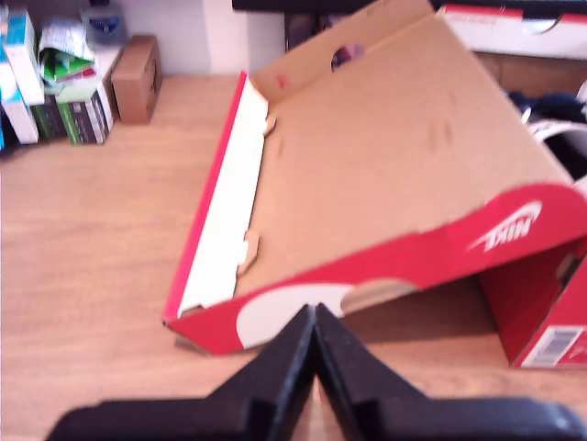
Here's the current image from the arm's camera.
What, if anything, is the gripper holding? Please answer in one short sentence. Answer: The gripper does not appear to be holding anything.
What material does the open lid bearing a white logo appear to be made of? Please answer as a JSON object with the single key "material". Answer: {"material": "cardboard"}
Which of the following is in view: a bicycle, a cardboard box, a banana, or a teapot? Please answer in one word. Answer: Box
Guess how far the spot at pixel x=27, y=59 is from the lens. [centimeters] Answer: Approx. 37.1 centimeters
